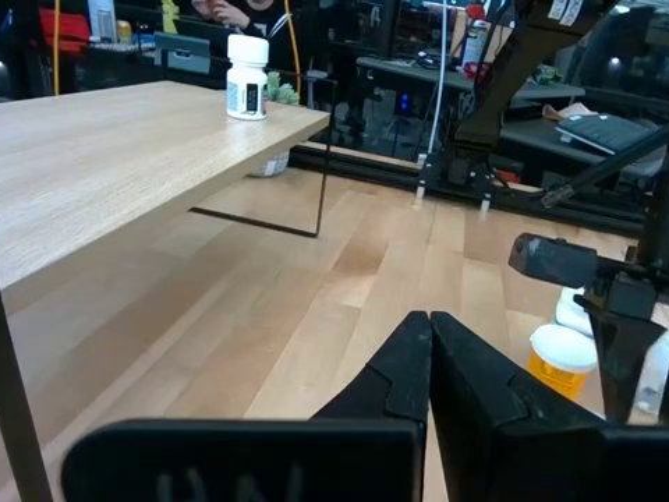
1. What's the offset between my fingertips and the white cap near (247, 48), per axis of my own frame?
13.7 centimetres to the left, 9.3 centimetres up and 34.0 centimetres forward
